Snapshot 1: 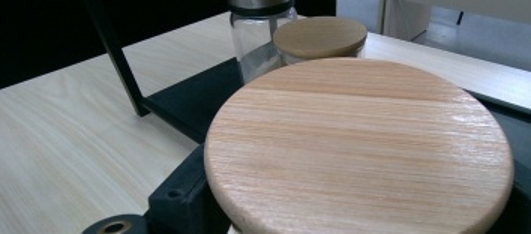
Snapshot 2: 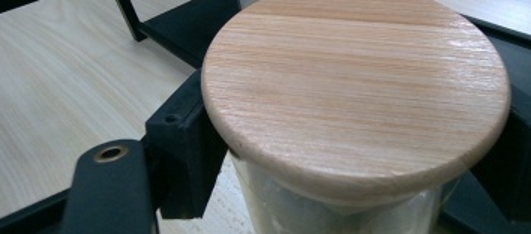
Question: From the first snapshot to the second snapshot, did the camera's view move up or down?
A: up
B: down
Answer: B: down

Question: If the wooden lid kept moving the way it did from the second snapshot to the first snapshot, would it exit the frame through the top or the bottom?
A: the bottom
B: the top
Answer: A: the bottom

